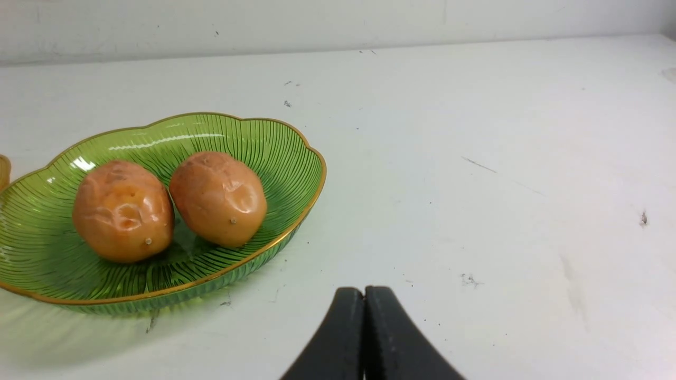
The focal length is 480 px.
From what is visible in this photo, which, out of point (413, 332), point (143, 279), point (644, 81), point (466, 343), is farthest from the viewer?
point (644, 81)

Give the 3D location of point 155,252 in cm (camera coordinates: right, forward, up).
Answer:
(-13.7, 34.1, -3.8)

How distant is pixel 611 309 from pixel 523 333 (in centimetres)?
6.2

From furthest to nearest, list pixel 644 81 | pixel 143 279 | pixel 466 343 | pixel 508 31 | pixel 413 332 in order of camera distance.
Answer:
pixel 508 31 > pixel 644 81 > pixel 143 279 > pixel 466 343 > pixel 413 332

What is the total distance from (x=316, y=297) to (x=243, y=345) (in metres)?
0.057

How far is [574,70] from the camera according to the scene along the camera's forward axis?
1.993ft

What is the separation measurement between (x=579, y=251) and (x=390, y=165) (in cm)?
18.2

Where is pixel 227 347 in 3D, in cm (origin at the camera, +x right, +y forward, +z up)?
(-7.4, 29.6, -9.2)

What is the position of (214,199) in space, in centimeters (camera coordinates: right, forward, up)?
(-9.0, 32.4, -0.1)

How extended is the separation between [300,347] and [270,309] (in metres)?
0.038

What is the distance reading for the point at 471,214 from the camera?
391mm

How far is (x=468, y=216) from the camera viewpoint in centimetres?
38.9

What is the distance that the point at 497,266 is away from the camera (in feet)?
1.120

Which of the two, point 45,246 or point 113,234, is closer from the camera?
point 113,234

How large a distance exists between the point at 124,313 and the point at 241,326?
8.3cm

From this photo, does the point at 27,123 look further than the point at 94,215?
Yes

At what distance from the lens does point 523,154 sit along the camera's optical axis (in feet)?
1.505

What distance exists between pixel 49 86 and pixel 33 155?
224 millimetres

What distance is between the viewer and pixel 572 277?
32.8cm

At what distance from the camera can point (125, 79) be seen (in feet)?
2.261

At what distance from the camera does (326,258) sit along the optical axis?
1.172ft

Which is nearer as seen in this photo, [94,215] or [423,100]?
[94,215]

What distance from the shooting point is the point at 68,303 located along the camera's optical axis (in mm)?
284
